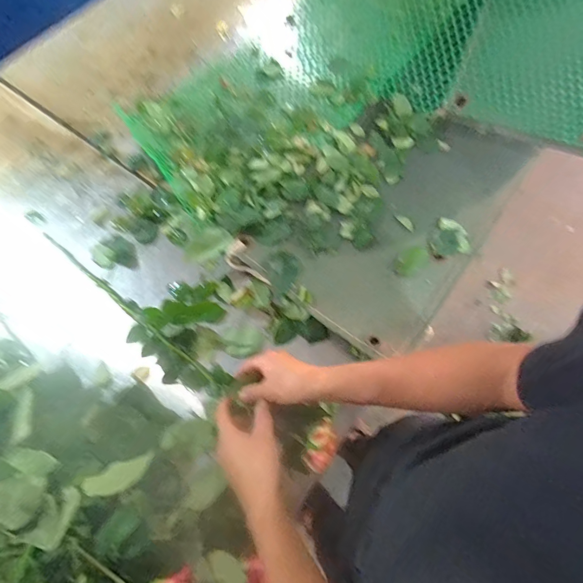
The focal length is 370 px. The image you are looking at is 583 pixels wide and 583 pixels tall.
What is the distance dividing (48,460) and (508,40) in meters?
0.958

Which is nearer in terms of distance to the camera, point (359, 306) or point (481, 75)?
point (359, 306)

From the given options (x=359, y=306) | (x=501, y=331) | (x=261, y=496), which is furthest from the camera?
(x=501, y=331)

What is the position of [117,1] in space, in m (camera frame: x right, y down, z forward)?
(-0.399, -0.665, 0.845)

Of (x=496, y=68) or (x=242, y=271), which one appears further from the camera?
(x=496, y=68)

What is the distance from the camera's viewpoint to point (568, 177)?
144.3 centimetres

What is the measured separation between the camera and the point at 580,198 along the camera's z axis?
1469 millimetres

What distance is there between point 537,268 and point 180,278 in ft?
4.659

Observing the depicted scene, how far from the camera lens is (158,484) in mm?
488

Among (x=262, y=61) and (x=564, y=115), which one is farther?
(x=262, y=61)

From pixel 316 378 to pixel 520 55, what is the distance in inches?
26.86

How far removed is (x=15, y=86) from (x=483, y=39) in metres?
0.918

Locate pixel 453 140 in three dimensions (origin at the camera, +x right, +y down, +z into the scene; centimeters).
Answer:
(32.0, -29.7, 72.6)

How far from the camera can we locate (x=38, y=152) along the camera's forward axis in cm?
68.6

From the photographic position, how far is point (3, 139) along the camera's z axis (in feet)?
2.272

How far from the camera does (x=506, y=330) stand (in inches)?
53.96

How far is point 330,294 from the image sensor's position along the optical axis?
58.6 centimetres

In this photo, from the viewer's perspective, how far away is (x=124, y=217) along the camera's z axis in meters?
0.644

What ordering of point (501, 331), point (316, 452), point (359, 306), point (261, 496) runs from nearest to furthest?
point (261, 496), point (316, 452), point (359, 306), point (501, 331)

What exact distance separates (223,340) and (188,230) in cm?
20.6

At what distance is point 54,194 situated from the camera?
0.654 meters

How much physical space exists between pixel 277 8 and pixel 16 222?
70.8 centimetres

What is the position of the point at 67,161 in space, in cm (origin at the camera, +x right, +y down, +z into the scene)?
(-41.4, -24.1, 68.1)
